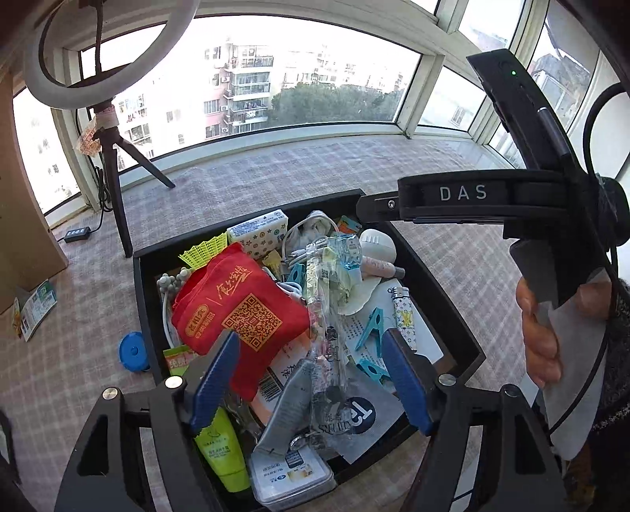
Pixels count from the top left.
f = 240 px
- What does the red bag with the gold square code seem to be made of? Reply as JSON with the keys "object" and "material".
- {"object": "red bag", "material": "fabric"}
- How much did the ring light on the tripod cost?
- The photo can't show what the ring light cost.
- Give me the depth of the spot @ (258,232). Roughly is fine. Write numbers in words.
- Two hundred seventy-eight millimetres
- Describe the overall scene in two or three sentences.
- A black tray full of mixed small items, including a red bag, a green tube and plastic packaging, sits on a checked cloth by a wide curved window. A ring light on a tripod stands nearby, and apartment buildings and trees are visible outside. A hand on the right holds a device marked DAS, and dark gripper jaws with blue pads reach in from the bottom.
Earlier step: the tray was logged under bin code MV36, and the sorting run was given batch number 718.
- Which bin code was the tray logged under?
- Bin code MV36
